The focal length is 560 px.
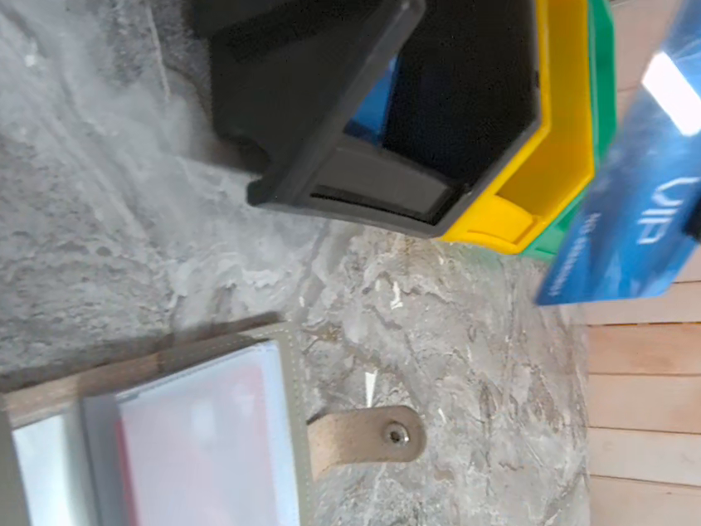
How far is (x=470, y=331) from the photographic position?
1.207 feet

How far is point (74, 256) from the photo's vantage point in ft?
0.484

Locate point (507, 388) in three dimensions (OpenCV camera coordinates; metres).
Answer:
(0.124, 0.094, 0.427)

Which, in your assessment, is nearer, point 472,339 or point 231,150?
point 231,150

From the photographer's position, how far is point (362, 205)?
0.652 ft

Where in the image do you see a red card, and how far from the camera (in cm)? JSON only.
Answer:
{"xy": [206, 488], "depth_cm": 15.8}

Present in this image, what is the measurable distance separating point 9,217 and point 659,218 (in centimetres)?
16.8

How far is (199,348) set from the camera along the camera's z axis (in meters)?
0.173

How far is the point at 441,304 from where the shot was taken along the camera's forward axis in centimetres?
33.3

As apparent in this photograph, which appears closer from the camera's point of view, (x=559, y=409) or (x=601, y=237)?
(x=601, y=237)

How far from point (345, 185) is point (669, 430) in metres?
0.723

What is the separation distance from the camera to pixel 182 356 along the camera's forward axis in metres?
0.167

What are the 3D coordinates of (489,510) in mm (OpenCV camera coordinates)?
(99, 165, 378)

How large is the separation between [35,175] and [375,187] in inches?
4.13

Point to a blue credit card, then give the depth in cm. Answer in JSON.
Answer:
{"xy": [698, 143], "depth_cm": 14.3}

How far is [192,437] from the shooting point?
0.156 meters

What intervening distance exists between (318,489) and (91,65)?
0.160 meters

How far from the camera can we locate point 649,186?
148 millimetres

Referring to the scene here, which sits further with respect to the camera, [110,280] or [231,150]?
[231,150]
